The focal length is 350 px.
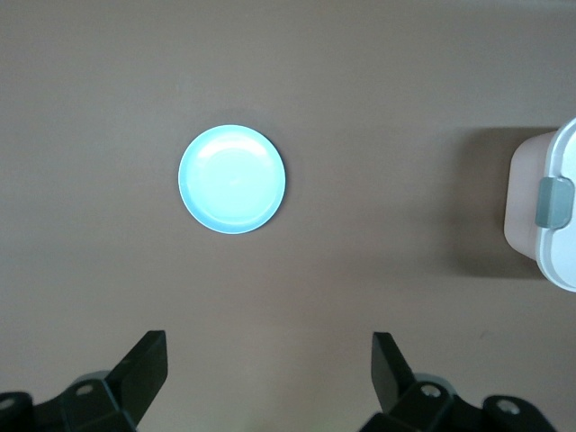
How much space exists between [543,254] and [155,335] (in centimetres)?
49.4

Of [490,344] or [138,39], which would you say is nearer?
[138,39]

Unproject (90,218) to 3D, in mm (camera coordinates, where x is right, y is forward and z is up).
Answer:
(-368, 637, 3)

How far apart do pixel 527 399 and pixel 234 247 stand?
2.003ft

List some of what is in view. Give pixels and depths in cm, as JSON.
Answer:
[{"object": "light-blue plate", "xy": [232, 178], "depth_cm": 60.5}]

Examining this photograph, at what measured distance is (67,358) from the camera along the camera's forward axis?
2.236 feet

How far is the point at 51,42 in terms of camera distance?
594 millimetres

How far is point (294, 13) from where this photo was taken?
0.566 m

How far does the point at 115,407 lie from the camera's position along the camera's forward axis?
94mm

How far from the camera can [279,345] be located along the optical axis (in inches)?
25.71

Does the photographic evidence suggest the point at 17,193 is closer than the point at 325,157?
No

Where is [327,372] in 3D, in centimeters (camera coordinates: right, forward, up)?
(6.8, 65.6, -28.8)

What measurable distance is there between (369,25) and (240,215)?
0.380m

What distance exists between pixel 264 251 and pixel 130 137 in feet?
1.020

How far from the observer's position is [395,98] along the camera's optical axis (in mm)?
577

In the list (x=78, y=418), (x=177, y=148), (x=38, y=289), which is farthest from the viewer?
(x=38, y=289)

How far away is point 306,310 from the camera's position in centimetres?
64.1

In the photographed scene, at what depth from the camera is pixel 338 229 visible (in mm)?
615
